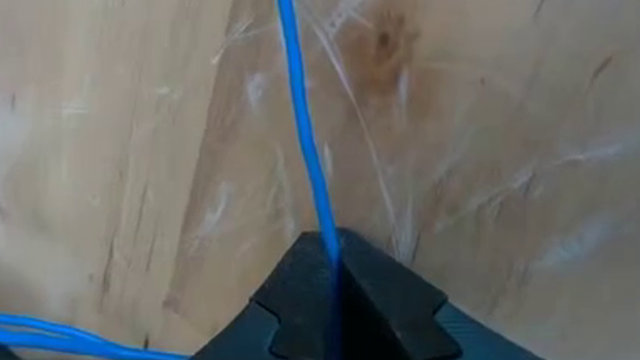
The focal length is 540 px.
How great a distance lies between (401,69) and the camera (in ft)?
0.32

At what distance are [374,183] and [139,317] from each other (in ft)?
0.26

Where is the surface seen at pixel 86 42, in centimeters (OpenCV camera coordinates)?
(-5.4, -3.2, 12.0)

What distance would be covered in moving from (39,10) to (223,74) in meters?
0.05

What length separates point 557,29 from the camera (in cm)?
8.7

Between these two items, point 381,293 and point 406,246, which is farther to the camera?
point 406,246

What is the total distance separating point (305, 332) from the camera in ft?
0.21

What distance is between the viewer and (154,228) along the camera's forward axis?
0.427 feet

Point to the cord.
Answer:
(300, 108)

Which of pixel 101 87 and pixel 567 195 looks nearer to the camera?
pixel 567 195

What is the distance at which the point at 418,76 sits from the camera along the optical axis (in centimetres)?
9.6

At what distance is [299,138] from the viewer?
4.27 inches

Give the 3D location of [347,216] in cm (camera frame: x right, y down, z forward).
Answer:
(0.5, 0.7, 11.0)

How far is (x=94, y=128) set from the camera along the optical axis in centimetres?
12.8

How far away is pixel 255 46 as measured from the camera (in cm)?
10.6

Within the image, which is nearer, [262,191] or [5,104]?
[262,191]

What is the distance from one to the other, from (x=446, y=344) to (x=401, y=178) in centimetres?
4.4
